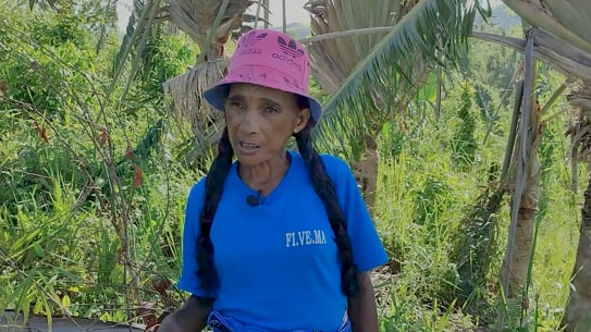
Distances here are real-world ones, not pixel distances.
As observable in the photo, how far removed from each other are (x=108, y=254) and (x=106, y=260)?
38mm

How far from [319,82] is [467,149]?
3112 millimetres

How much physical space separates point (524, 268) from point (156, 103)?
4.15m

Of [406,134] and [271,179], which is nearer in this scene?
[271,179]

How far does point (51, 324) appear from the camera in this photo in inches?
97.1

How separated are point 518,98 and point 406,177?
2.25 m

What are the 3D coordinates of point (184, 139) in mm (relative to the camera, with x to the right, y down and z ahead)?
(-758, -178, 4652)

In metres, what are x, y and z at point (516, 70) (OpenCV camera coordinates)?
(1.34, -0.58, 4.11)

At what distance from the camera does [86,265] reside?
11.7ft

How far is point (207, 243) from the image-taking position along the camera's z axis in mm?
1589

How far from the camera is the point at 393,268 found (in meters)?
4.50

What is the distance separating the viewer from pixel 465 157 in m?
6.83

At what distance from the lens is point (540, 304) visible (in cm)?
362

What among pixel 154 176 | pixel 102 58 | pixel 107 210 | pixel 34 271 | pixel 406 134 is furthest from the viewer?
pixel 102 58

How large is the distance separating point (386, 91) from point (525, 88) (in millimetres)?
564

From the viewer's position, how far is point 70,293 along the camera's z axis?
324 cm

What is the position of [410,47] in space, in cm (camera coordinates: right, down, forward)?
(46, -48, 273)

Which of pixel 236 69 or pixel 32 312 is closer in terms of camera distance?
pixel 236 69

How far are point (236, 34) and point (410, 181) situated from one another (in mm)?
1815

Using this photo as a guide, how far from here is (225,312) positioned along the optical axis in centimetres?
159

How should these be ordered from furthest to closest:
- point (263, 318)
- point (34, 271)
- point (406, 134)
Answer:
1. point (406, 134)
2. point (34, 271)
3. point (263, 318)

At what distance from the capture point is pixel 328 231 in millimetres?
1536

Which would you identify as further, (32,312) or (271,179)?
(32,312)
